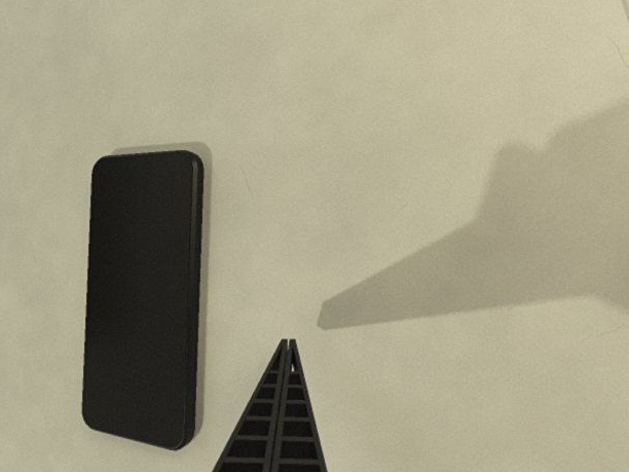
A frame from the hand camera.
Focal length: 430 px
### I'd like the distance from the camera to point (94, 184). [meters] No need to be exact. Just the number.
0.23

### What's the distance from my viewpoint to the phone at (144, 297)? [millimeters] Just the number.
217

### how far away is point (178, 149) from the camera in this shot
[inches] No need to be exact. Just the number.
9

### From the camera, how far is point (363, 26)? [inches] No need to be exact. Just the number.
7

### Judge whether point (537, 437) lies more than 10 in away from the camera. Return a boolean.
false

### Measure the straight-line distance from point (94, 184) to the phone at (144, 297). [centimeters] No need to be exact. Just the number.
7

